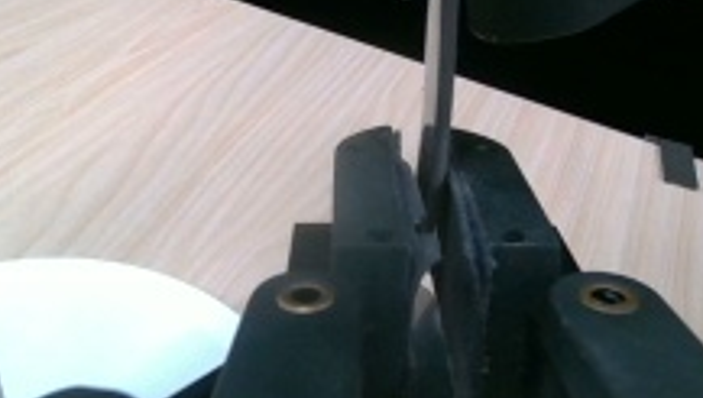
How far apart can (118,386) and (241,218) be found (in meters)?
0.112

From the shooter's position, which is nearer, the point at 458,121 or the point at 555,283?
the point at 555,283

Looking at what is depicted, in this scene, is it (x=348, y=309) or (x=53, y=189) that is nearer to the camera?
(x=348, y=309)

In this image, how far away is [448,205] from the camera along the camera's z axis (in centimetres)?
8.6

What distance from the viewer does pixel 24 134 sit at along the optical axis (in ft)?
1.233

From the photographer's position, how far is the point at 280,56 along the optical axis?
0.473 metres

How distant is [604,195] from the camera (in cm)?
40.3

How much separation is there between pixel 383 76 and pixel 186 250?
203mm

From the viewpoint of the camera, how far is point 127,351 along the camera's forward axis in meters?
0.272

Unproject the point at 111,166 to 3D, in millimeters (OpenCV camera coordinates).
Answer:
(-125, -17, 366)

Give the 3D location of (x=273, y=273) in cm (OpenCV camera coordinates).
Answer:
(-3.5, 3.3, 32.5)

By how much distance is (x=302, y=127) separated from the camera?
1.360 feet

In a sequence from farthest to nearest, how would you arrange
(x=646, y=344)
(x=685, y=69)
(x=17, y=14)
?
(x=685, y=69) > (x=17, y=14) > (x=646, y=344)

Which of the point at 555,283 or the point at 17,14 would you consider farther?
the point at 17,14

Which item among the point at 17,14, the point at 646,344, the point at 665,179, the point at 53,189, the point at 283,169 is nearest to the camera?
the point at 646,344

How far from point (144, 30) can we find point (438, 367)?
1.443ft

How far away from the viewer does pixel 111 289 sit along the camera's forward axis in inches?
11.47

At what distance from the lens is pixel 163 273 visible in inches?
12.53

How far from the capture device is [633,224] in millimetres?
386

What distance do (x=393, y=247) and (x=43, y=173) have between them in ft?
1.060

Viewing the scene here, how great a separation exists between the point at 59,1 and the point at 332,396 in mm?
501

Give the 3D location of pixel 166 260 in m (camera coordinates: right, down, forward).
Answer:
(-0.084, 0.028, 0.324)

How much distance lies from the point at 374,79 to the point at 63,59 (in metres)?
0.198
